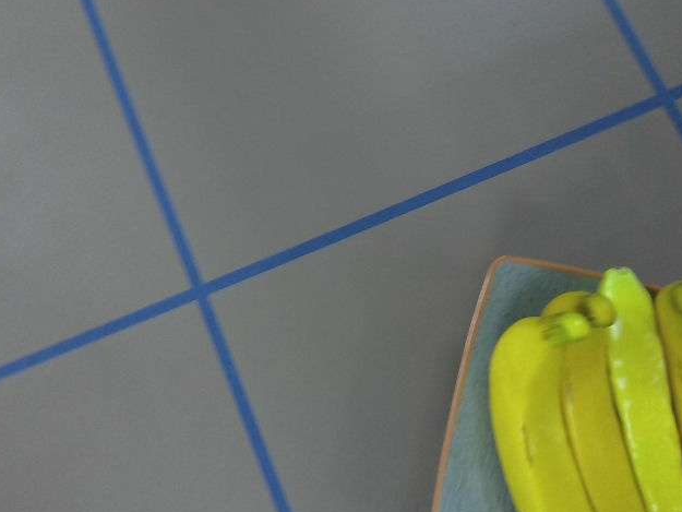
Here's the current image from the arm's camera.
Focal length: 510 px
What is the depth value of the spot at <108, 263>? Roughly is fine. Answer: The spot at <108, 263> appears at a camera distance of 0.42 meters.
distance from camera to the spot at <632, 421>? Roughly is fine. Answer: The camera is separated from the spot at <632, 421> by 0.28 meters.
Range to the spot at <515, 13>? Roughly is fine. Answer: From the viewpoint of this photo, the spot at <515, 13> is 0.41 meters away.
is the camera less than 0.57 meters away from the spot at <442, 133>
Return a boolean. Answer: True
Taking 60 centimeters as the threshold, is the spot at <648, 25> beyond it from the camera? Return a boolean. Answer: False
